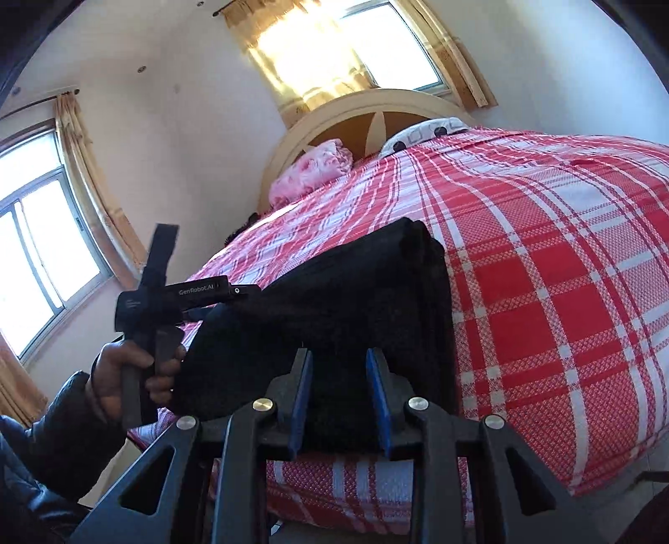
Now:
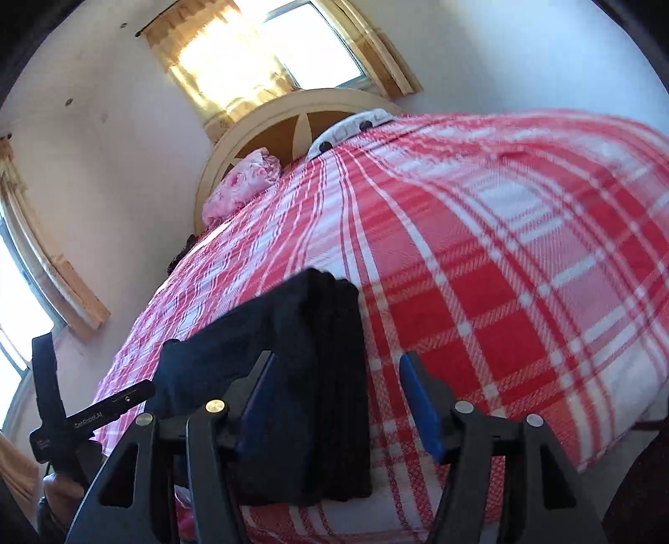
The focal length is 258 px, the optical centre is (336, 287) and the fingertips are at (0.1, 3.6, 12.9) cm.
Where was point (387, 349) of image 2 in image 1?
[471, 305]
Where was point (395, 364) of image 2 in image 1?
[478, 318]
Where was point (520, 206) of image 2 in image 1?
[590, 202]
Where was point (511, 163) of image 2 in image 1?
[582, 169]
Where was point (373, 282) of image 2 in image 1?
[459, 247]
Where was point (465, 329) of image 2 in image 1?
[543, 294]
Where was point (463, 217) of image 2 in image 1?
[540, 204]
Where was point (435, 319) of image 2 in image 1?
[516, 283]
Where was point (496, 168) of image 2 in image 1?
[569, 170]
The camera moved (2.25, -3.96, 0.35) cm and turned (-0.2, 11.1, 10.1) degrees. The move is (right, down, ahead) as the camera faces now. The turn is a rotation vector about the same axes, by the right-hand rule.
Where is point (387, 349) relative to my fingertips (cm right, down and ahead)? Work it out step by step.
Match in image 1: (471, 305)
Lens distortion: significant, but it mostly cancels in the depth
Corrected for the turn = (471, 305) rotated by (0.2, -11.1, -10.1) degrees = (414, 285)
Shift in y = 285 − 349 = -64 px
Pixels from centre = 285 − 287 = -2 px
Depth = (focal length × move down − pixels from centre × move ahead) ÷ shift = (258 × (-3.96) − (-2) × 0.35) ÷ (-64) = (-1021.68 − (-0.7)) ÷ (-64) = -1020.98 ÷ (-64) = 16.0 cm
Right of the camera = (x − centre x) × depth ÷ focal length = (387 − 336) × 16.0 ÷ 258 = 3.2 cm
Down from the camera = (y − centre y) × depth ÷ focal length = (349 − 287) × 16.0 ÷ 258 = 3.8 cm
From the fingertips = (right, down, depth) − fingertips = (3.2, 3.8, 16.0) − (0.1, 3.6, 12.9) = (3.1, 0.2, 3.1) cm
Between the fingers? no
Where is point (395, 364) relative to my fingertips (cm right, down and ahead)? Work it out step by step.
Match in image 1: (478, 318)
Lens distortion: significant, but it mostly cancels in the depth
Corrected for the turn = (478, 318) rotated by (0.2, -11.1, -10.1) degrees = (421, 295)
Shift in y = 295 − 364 = -69 px
Pixels from centre = 295 − 287 = 8 px
Depth = (focal length × move down − pixels from centre × move ahead) ÷ shift = (258 × (-3.96) − 8 × 0.35) ÷ (-69) = (-1021.68 − 2.8) ÷ (-69) = -1024.48 ÷ (-69) = 14.8 cm
Right of the camera ≈ 3.6 cm
Down from the camera ≈ 4.6 cm
From the fingertips = (right, down, depth) − fingertips = (3.6, 4.6, 14.8) − (0.1, 3.6, 12.9) = (3.5, 1.0, 1.9) cm
Between the fingers? no
